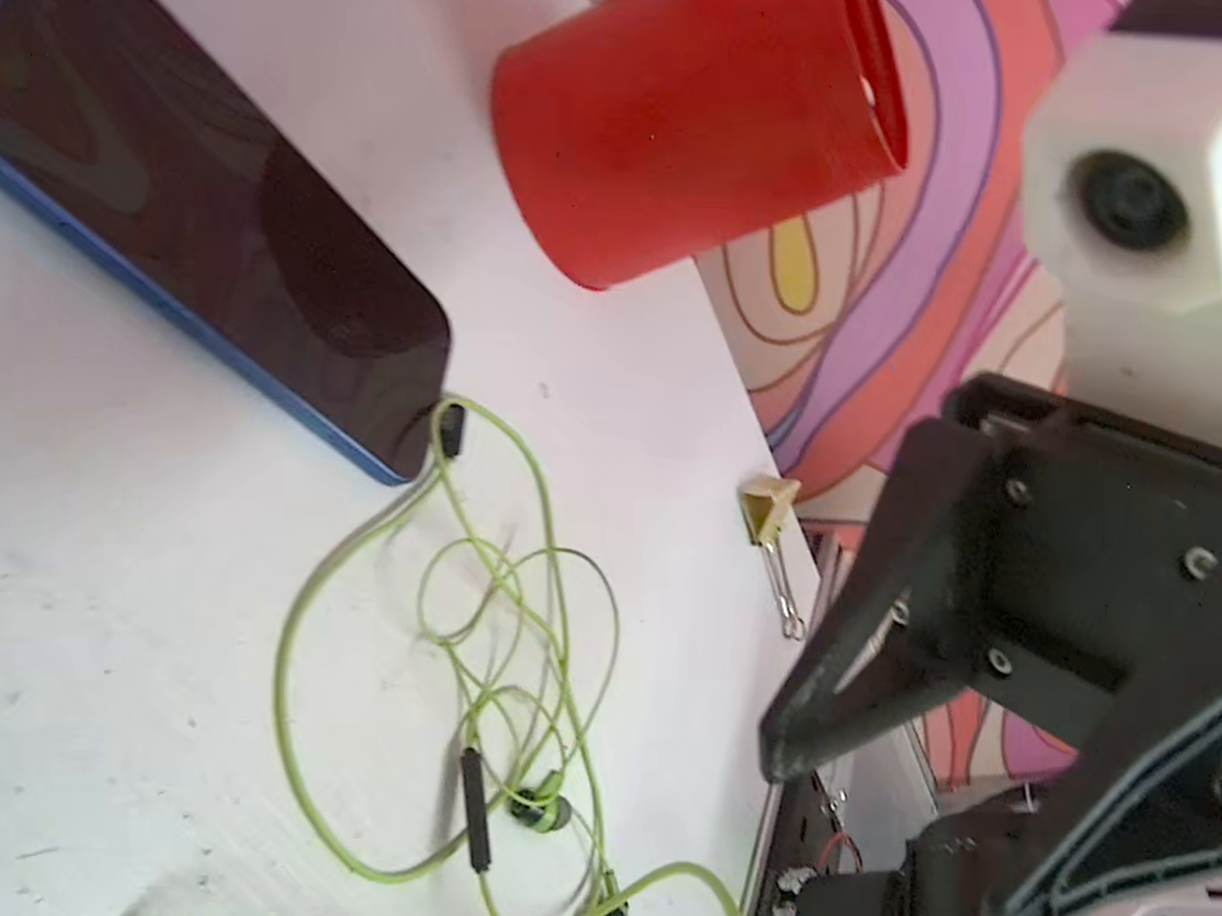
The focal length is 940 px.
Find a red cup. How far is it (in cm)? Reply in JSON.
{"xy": [701, 132], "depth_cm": 37.3}
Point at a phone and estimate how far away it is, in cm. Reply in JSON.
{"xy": [188, 203], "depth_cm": 24.9}
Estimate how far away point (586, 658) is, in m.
0.388
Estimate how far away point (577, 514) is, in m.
0.402
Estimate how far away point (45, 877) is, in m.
0.193
